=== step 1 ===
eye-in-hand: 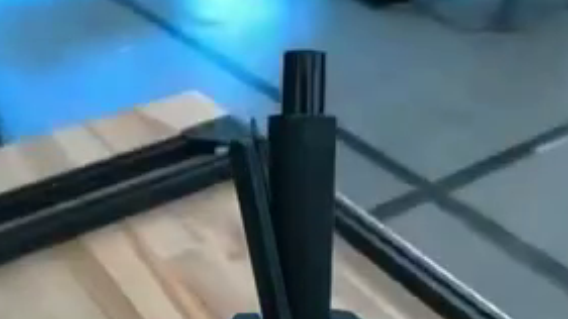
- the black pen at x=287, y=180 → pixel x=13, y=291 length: 46 cm.
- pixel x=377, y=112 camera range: 245 cm.
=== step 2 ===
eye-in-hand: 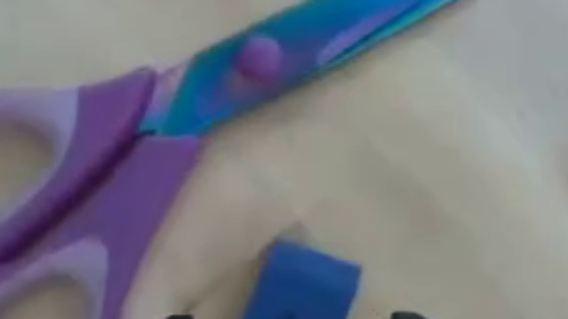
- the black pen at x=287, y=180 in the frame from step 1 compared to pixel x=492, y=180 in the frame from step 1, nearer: The black pen at x=287, y=180 in the frame from step 1.
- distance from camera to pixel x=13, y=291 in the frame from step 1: 49 cm.
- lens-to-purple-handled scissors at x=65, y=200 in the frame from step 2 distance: 13 cm.
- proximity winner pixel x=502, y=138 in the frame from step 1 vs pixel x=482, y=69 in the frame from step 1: Pixel x=502, y=138 in the frame from step 1.
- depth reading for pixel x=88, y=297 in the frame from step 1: 49 cm.
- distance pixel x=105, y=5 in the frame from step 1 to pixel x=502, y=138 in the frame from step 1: 193 cm.
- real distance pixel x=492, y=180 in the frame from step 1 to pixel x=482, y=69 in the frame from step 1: 80 cm.
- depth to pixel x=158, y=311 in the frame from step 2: 14 cm.
